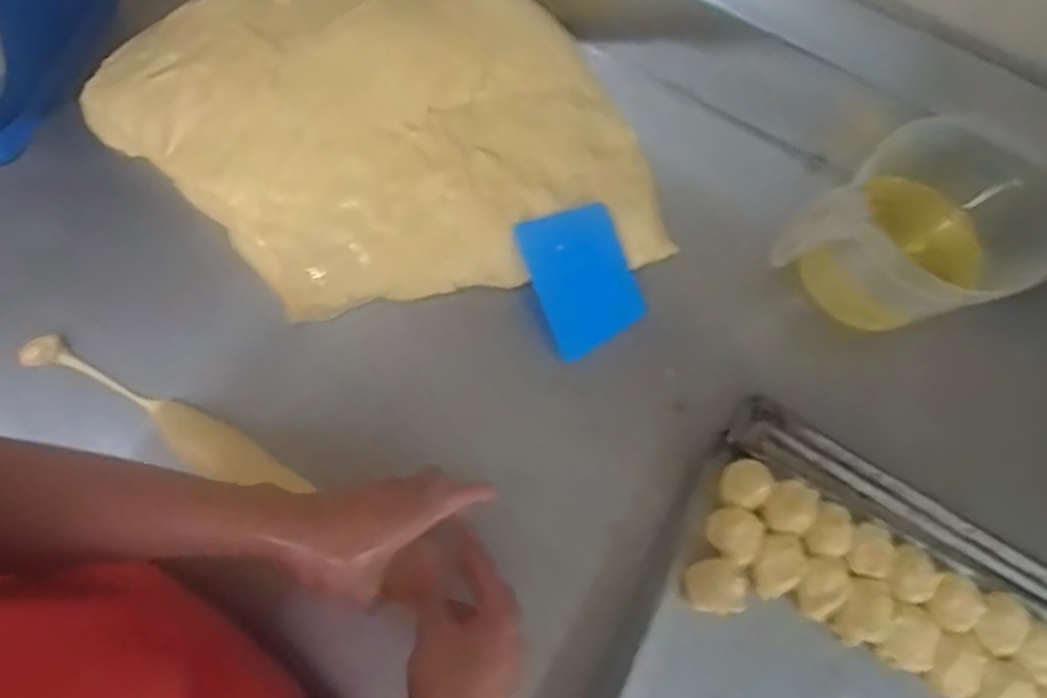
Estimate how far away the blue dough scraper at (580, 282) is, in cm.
65.2
